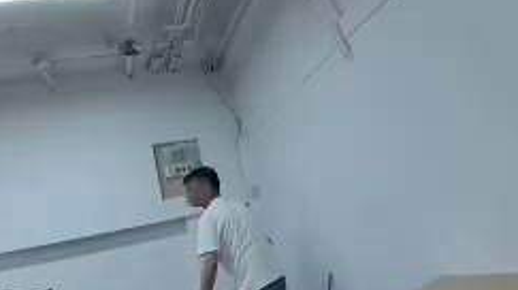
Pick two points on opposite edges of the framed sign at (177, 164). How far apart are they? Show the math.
Actual span ≈ 49.3 cm
Endpoints: (175, 140), (181, 191)
Span in the image = √((181 - 175)² + (191 - 140)²) = 51 px
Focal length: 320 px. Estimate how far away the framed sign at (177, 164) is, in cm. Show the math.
Distance = focal length · actual span / span in the image = 320 · 49.3 / 51 = 309.3 cm
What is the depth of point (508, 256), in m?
1.084
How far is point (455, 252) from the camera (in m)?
1.321
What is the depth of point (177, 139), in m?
3.035
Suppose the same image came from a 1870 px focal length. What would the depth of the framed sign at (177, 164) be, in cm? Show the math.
Distance = focal length · actual span / span in the image = 1870 · 49.3 / 51 = 1807.7 cm
